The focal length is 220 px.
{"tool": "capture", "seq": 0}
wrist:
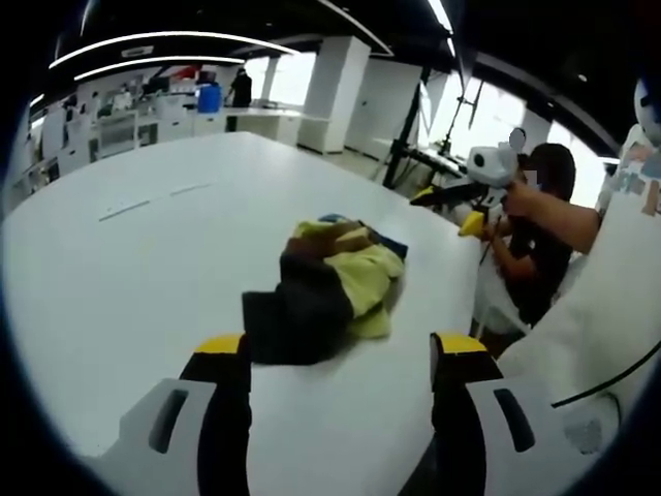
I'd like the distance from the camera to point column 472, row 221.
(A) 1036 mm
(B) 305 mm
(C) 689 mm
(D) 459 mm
B
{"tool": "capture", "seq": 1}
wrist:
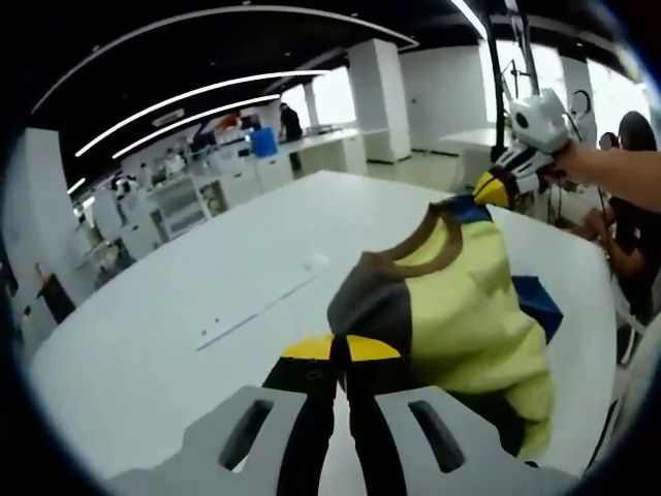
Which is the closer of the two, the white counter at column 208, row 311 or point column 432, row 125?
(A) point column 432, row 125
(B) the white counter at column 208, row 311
B
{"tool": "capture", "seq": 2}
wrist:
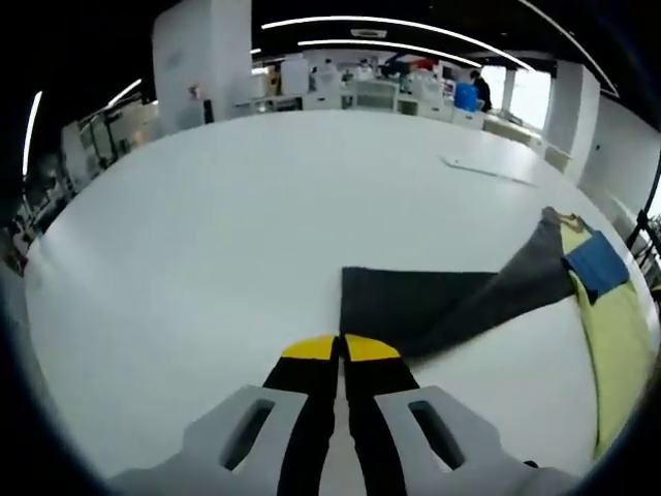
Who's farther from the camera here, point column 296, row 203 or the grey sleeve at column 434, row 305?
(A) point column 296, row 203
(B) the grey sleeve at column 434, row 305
A
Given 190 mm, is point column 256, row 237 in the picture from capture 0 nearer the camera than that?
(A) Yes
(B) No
B
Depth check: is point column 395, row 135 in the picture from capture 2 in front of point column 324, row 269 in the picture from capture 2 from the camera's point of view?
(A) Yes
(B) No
B
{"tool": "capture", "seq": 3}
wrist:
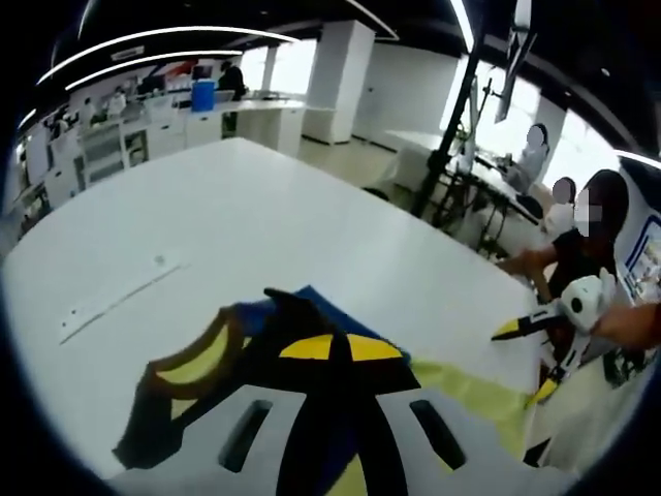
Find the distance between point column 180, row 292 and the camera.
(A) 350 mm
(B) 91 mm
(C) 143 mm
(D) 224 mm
D
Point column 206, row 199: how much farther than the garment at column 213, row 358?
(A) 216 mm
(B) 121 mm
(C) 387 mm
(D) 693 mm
A
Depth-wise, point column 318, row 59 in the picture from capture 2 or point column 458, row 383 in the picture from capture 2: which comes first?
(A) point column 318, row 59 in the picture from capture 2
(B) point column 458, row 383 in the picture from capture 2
B
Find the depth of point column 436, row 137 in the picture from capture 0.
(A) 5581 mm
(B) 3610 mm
B
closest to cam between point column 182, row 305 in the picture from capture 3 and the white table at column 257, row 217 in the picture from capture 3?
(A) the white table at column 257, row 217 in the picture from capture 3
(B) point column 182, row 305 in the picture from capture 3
B
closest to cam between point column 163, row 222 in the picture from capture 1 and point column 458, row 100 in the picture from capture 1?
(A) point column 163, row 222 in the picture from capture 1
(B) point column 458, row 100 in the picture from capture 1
A
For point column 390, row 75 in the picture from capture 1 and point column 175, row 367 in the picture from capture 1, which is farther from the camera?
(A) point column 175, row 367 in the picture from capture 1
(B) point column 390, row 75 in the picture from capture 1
B
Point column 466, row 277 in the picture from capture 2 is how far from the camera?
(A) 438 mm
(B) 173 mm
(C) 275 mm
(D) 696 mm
B
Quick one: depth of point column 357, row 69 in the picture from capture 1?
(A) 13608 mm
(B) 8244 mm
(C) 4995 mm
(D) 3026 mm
D
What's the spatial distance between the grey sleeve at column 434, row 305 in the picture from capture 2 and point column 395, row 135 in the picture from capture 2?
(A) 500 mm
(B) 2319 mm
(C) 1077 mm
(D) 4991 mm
A
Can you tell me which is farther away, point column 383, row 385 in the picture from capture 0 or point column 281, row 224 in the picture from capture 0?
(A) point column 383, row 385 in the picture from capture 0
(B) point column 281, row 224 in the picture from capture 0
B
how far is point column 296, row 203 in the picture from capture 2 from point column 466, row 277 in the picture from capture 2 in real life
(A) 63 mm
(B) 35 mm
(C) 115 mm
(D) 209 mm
D
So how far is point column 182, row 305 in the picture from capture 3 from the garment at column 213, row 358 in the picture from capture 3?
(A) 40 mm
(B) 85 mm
B
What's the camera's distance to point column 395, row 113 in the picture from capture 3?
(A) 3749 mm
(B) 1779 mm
A
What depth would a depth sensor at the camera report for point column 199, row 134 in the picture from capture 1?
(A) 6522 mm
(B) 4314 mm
B
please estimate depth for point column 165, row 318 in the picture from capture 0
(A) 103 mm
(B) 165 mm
B
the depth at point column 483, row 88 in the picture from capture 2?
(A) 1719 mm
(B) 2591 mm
B
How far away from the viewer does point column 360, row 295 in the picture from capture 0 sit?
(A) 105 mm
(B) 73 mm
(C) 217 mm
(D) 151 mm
C
